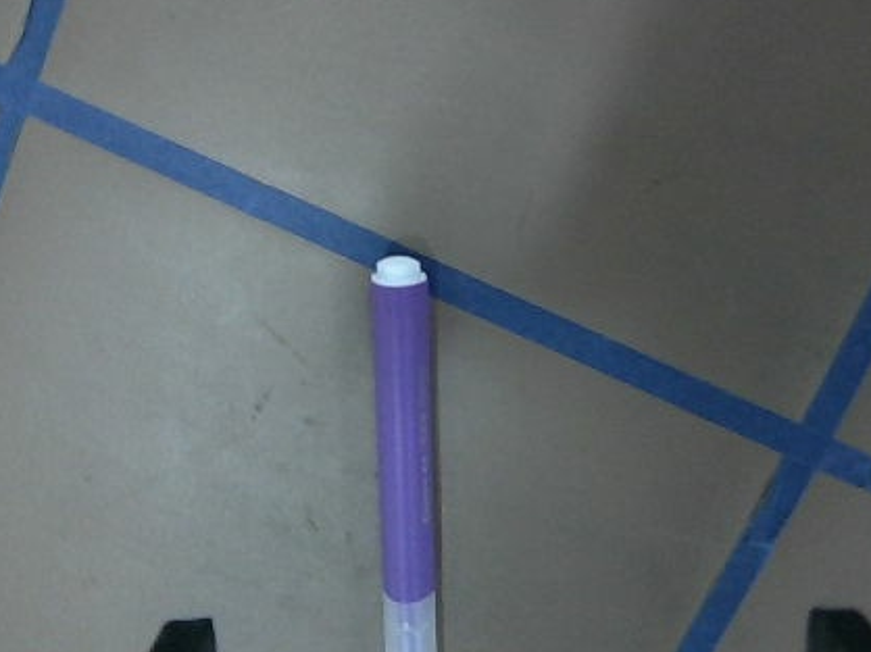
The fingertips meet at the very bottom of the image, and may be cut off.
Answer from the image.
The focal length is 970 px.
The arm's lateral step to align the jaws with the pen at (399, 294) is 2.2 centimetres to the left.
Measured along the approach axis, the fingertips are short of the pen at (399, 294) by 10.6 centimetres.
